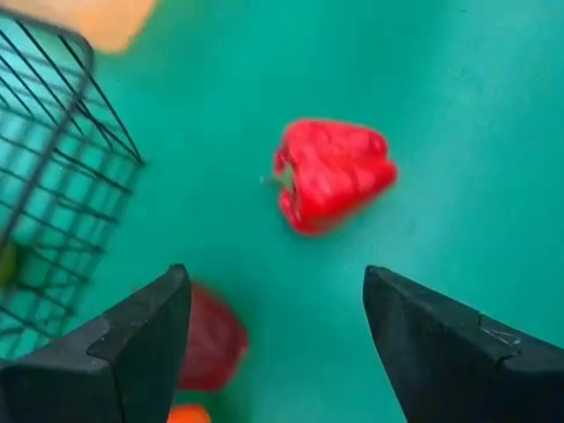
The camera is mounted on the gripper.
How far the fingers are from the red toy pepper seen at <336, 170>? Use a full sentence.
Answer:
The Euclidean distance from the gripper fingertips to the red toy pepper seen at <336, 170> is 126 mm.
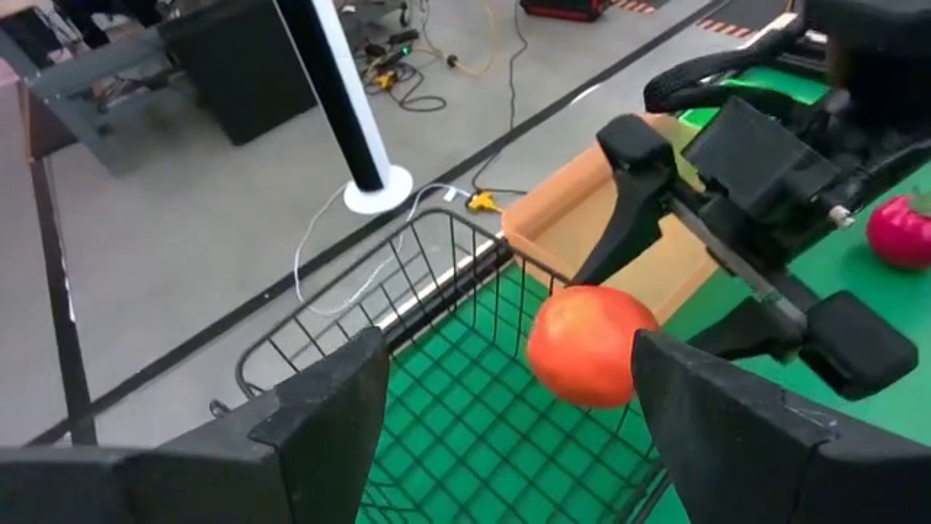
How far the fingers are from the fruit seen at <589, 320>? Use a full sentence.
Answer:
The Euclidean distance from the gripper fingertips to the fruit seen at <589, 320> is 160 mm.
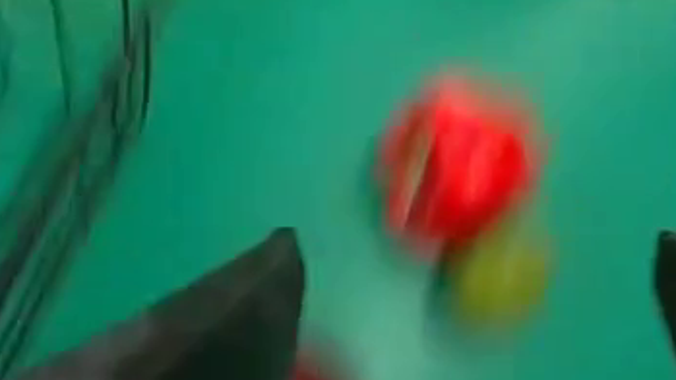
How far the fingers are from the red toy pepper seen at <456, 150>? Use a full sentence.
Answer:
The Euclidean distance from the gripper fingertips to the red toy pepper seen at <456, 150> is 166 mm.
